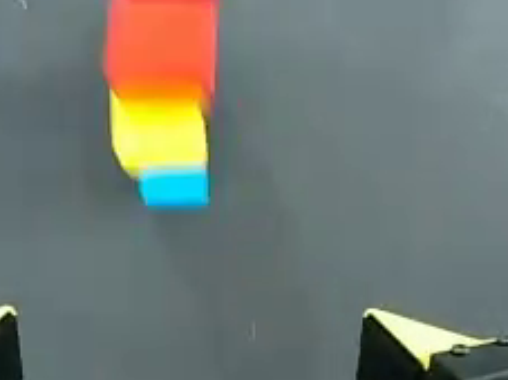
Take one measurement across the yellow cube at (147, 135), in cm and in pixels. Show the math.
Real span ≈ 3.2 cm
Edges: (113, 135), (204, 135)
Span in the image = 204 - 113 = 91 px
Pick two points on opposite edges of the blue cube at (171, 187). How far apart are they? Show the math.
Real span ≈ 3.1 cm
Edges: (142, 187), (207, 187)
Span in the image = 207 - 142 = 65 px
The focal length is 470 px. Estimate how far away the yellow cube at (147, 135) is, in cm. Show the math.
Distance from the camera = focal length × real span / span in the image = 470 × 3.2 / 91 = 16.5 cm
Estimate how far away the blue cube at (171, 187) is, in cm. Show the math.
Distance from the camera = focal length × real span / span in the image = 470 × 3.1 / 65 = 22.4 cm
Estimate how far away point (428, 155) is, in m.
0.25
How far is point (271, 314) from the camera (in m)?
0.23
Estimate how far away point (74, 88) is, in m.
0.26
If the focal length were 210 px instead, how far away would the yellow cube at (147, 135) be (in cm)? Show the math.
Distance from the camera = focal length × real span / span in the image = 210 × 3.2 / 91 = 7.4 cm
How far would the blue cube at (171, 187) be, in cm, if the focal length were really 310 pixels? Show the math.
Distance from the camera = focal length × real span / span in the image = 310 × 3.1 / 65 = 14.8 cm
